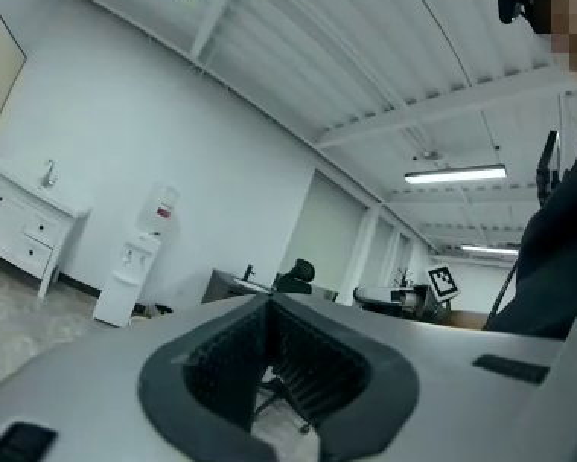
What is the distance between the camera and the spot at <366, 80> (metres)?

about 1.87 meters

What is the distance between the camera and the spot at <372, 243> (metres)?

about 4.33 meters

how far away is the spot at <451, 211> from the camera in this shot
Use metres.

about 3.82 meters

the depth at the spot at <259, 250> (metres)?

about 2.90 meters

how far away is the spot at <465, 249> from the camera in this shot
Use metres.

about 4.66 meters

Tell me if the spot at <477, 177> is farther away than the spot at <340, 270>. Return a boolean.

false

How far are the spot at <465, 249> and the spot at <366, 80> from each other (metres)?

about 4.65 meters

